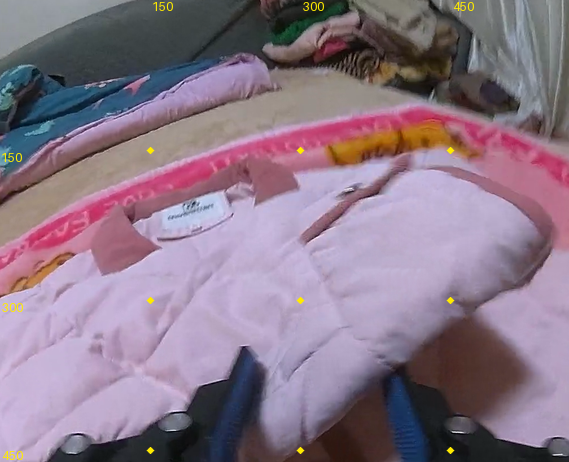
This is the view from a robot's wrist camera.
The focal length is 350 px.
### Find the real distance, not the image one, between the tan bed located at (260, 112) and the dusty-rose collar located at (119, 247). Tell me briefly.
68.2 centimeters

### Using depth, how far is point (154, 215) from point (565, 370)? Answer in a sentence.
They're about 40.6 centimeters apart.

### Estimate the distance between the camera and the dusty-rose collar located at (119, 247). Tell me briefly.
32.1 centimeters.

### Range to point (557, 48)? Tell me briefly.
102.4 centimeters, roughly.

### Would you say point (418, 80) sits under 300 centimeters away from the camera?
Yes.

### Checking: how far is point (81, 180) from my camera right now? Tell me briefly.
About 76.8 centimeters from the camera.

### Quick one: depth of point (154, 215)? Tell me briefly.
Around 38.1 centimeters.

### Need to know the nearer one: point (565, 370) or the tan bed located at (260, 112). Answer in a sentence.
Point (565, 370) is the nearer one.

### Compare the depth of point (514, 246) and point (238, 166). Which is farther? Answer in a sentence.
Point (238, 166) is the more distant one.

